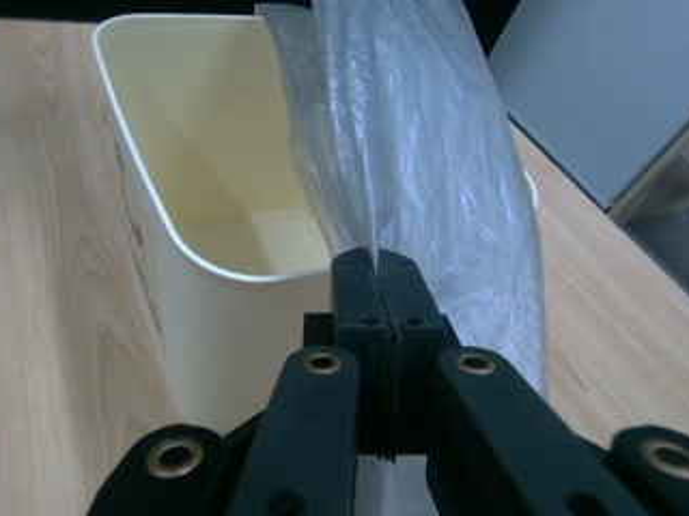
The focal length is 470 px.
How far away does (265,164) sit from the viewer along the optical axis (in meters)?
0.31

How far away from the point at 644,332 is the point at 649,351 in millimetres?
18

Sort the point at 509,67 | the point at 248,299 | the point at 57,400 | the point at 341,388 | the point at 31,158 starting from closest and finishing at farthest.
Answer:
the point at 341,388 < the point at 248,299 < the point at 57,400 < the point at 31,158 < the point at 509,67

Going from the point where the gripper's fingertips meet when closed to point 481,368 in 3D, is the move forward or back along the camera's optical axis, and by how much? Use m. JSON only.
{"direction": "back", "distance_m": 0.041}

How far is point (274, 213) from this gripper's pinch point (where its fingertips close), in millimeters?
247

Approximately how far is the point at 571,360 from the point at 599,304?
0.250 feet

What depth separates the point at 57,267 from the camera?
0.27 m

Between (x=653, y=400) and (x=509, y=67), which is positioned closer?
(x=653, y=400)

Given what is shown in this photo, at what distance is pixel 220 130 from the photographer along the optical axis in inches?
10.67

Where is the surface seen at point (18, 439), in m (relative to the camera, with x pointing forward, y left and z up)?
(0.211, 0.152, -0.085)

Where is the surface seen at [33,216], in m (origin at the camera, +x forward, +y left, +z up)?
(0.290, 0.199, 0.027)

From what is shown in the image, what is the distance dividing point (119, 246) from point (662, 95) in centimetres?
149.2

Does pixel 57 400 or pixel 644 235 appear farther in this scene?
pixel 644 235

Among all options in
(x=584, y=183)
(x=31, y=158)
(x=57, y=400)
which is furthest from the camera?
(x=584, y=183)

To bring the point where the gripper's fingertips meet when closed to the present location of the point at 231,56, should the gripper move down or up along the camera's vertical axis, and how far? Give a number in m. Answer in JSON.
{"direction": "up", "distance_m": 0.112}

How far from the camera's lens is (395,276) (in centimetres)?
9.9

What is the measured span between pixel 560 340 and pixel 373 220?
0.28m

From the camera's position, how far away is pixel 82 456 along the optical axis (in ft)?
0.70

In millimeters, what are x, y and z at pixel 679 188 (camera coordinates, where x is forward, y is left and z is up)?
(1563, -1097, 230)

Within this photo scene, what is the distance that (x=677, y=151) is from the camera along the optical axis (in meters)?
1.31

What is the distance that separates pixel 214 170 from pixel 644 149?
1.46m

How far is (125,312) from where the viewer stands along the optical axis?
0.874ft

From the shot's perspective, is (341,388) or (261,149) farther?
(261,149)

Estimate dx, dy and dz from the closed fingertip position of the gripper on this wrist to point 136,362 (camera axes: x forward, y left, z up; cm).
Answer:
(13.7, 11.8, -5.0)

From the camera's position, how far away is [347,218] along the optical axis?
13.7cm

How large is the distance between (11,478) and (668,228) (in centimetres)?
193.0

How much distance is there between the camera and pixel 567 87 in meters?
1.52
